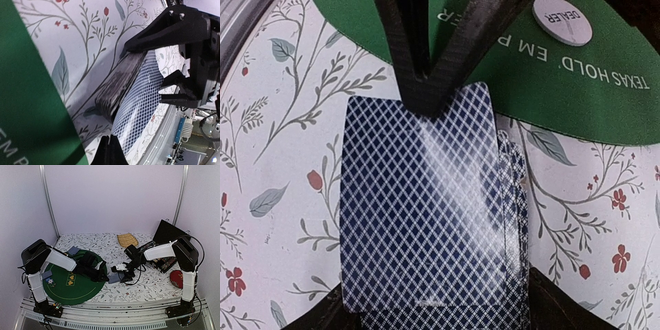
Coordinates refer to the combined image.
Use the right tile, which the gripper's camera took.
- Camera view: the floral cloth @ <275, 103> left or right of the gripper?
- left
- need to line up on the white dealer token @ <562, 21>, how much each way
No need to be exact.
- right by 8 cm and up by 12 cm
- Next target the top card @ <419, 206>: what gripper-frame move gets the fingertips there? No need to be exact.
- left by 1 cm, up by 4 cm and forward by 0 cm
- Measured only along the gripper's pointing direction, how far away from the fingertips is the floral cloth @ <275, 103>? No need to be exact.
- 5 cm
